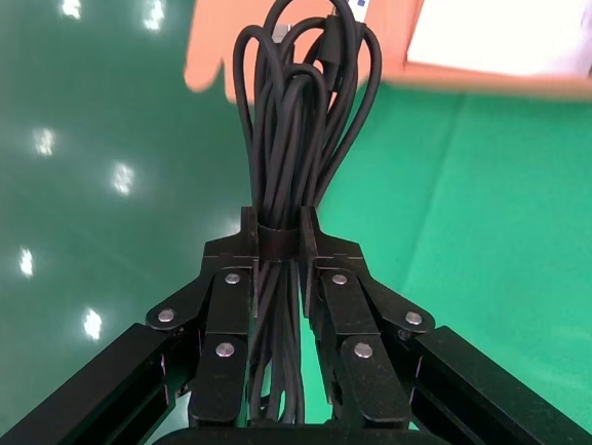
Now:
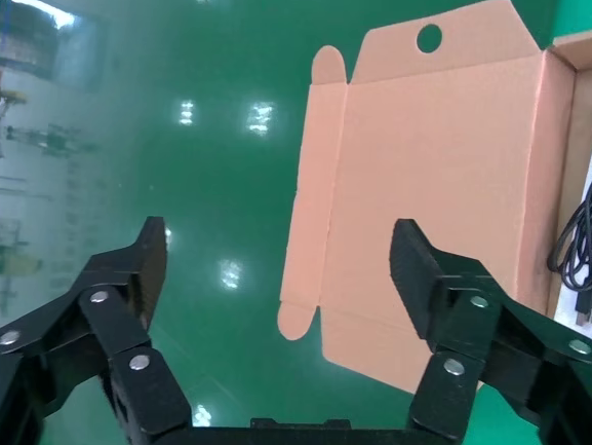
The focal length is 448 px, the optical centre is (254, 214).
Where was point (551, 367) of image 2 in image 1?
on the gripper
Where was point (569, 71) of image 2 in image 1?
out of view
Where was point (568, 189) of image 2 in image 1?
out of view
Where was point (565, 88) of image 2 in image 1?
out of view
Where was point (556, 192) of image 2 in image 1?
out of view
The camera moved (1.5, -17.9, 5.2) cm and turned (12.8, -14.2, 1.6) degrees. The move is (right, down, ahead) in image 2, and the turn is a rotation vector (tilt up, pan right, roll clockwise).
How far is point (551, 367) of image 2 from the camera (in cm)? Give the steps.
Match in image 1: it moves with the camera, so can't triangulate
Depth by eye ≈ 9.9 cm
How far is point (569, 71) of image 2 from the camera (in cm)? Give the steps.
Match in image 1: out of view, so can't triangulate
Depth by eye ≈ 32.8 cm
